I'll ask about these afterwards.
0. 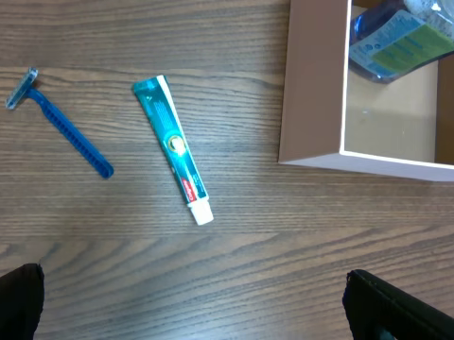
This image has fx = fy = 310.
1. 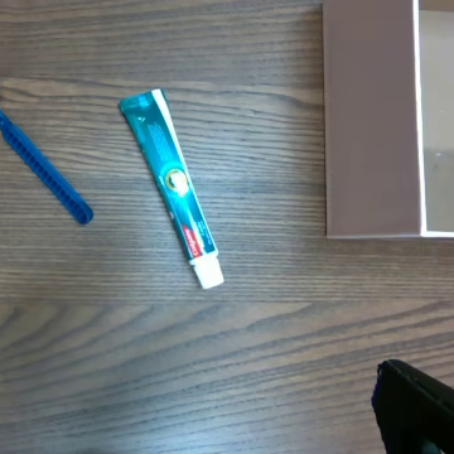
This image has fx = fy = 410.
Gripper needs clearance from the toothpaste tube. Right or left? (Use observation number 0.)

Right.

